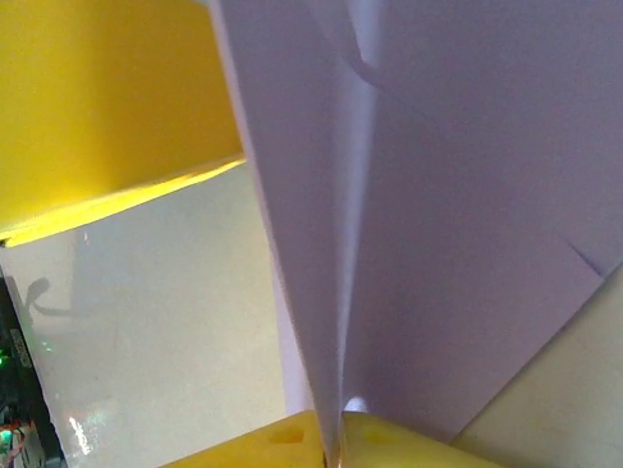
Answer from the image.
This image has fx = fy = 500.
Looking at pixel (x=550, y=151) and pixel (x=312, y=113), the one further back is pixel (x=312, y=113).
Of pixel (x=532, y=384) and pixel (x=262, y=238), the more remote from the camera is pixel (x=262, y=238).
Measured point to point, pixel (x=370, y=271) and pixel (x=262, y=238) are 3.8 centimeters apart.
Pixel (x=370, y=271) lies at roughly 9.0 centimeters from the camera.
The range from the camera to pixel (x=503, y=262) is 7.1 centimeters.
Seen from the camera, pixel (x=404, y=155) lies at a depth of 8.2 centimeters.
